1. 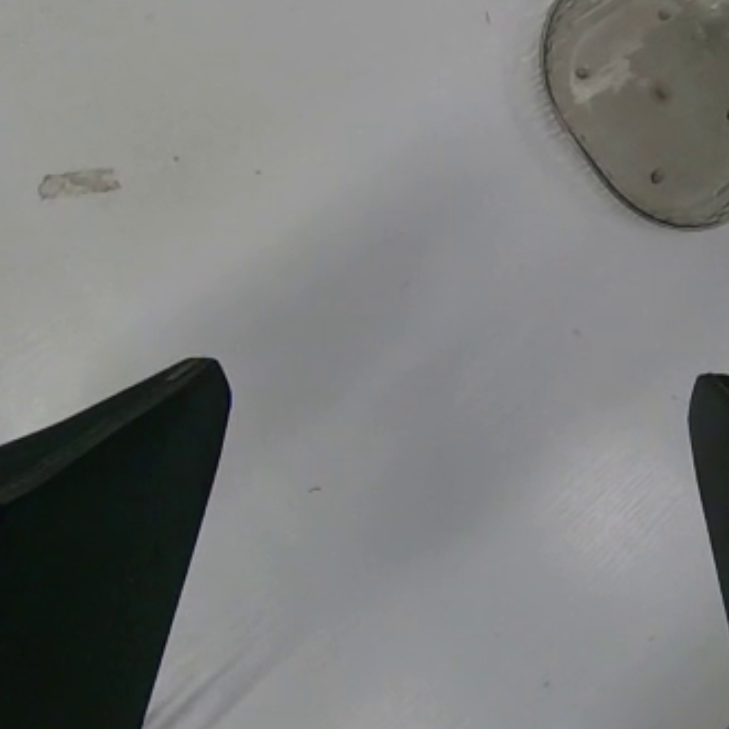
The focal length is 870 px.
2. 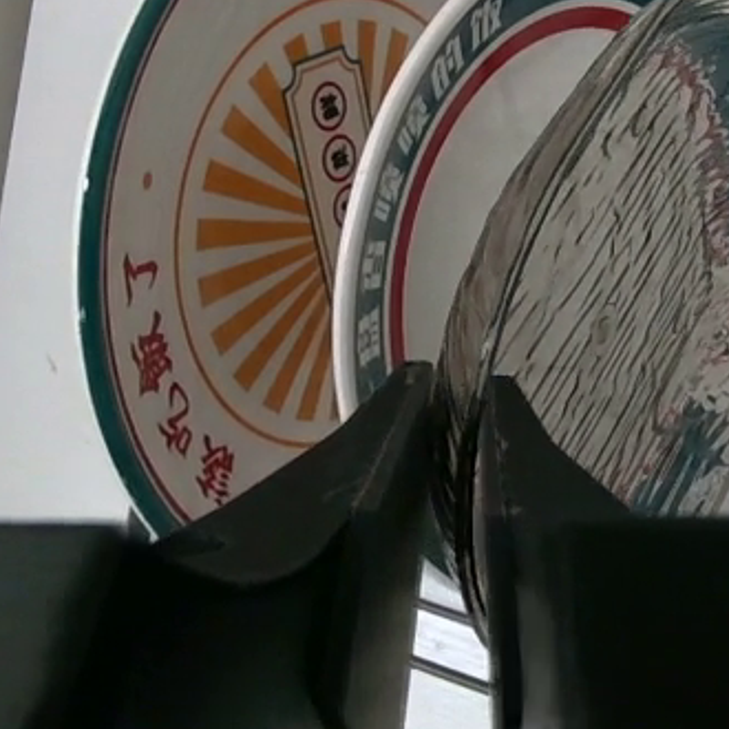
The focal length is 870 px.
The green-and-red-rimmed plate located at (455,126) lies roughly seven centimetres from the fingertips.
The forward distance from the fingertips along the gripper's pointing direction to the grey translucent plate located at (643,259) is four centimetres.
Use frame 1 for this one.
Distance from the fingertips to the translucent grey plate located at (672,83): thirty-five centimetres.
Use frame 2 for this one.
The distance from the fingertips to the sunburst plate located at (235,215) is eight centimetres.
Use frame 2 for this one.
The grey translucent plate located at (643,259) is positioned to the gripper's right.
